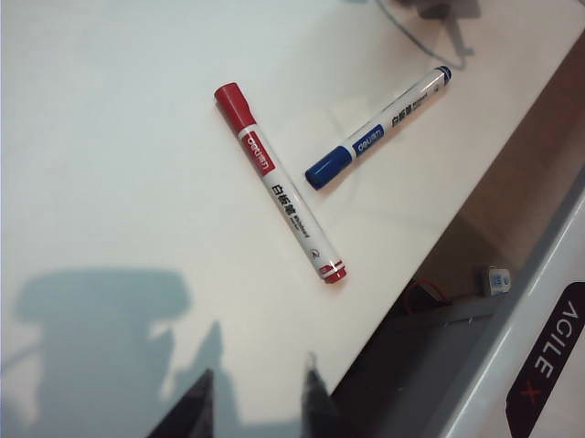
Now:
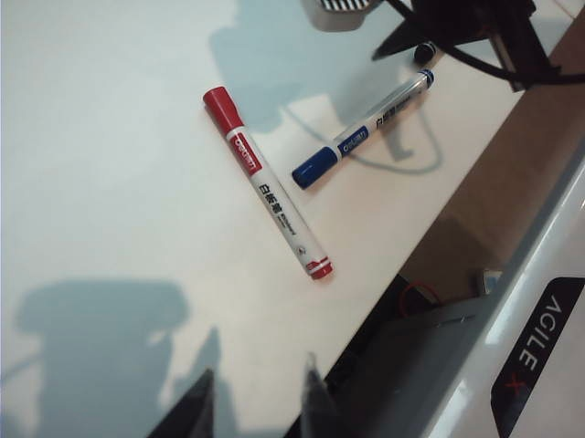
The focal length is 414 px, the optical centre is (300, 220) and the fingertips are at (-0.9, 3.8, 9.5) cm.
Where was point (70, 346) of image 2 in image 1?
[70, 336]
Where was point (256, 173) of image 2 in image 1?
[269, 173]
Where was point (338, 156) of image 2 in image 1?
[353, 156]
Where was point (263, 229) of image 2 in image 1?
[274, 229]
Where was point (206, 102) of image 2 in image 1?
[217, 99]
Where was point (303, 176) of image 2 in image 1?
[316, 176]
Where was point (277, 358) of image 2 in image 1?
[284, 358]
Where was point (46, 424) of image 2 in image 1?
[45, 417]
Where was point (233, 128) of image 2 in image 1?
[245, 126]
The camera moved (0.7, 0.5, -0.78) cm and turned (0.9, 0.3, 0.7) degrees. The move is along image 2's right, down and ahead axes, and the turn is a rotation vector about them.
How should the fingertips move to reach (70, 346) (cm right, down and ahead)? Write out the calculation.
Same point in image 1: (70, 336)
Lens distortion: small
Corrected for the turn = (70, 336) rotated by (-0.9, -0.3, -0.7) degrees = (68, 346)
Shift in x = 68 - 70 = -2 px, too small to triangulate
Depth by eye ~ 22.8 cm
Right of the camera ~ -12.5 cm
Down from the camera ~ 6.9 cm
From the fingertips = (right, down, depth) - fingertips = (-12.5, 6.9, 22.8) - (-0.9, 3.8, 9.5) = (-11.6, 3.1, 13.3) cm
Between the fingers? no
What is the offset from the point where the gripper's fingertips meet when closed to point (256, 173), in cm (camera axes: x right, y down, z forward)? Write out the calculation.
Same point in image 1: (269, 173)
Lens distortion: small
Corrected for the turn = (269, 173) rotated by (-0.9, -0.3, -0.7) degrees = (266, 180)
Shift in x = 266 - 256 = 10 px
Pixels from centre = 266 - 300 = -34 px
Depth = (focal length * move right - pixels from centre * move ahead) / shift = (414 * 0.7 - (-34) * (-0.78)) / 10 = (289.8 - 26.52) / 10 = 263.28 / 10 = 26.3 cm
Right of the camera = (x - centre x) * depth / focal length = (256 - 300) * 26.3 / 414 = -2.8 cm
Down from the camera = (y - centre y) * depth / focal length = (173 - 220) * 26.3 / 414 = -3.0 cm
From the fingertips = (right, down, depth) - fingertips = (-2.8, -3.0, 26.3) - (-0.9, 3.8, 9.5) = (-1.9, -6.8, 16.8) cm
Between the fingers? no
